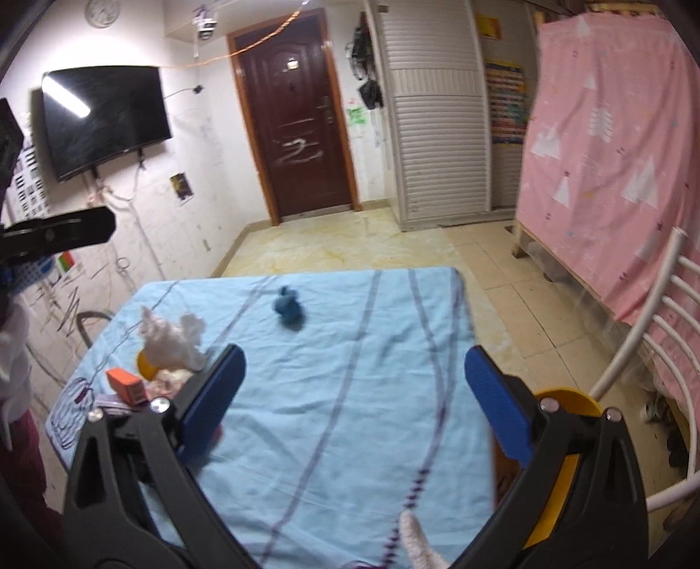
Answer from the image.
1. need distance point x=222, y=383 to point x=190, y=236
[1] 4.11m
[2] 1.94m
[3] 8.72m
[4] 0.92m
2
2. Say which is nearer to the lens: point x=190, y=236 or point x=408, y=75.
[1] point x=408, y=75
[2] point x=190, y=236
1
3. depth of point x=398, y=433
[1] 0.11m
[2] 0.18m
2
